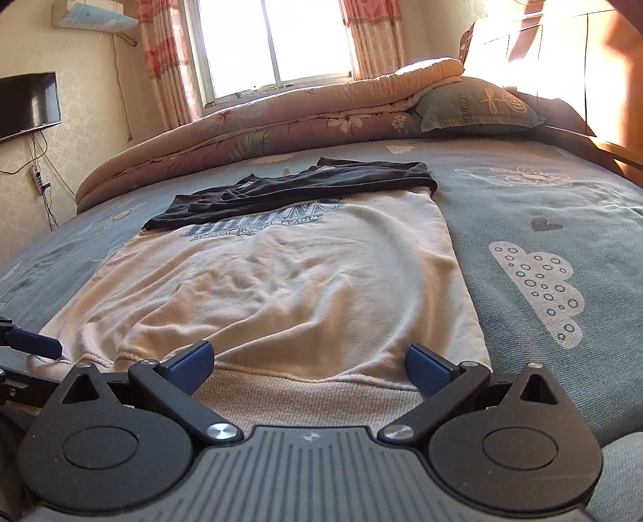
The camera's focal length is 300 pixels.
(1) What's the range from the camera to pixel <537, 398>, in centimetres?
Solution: 6.5
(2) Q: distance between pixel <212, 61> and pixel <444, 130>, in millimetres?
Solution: 2510
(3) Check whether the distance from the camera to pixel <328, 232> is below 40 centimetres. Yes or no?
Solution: yes
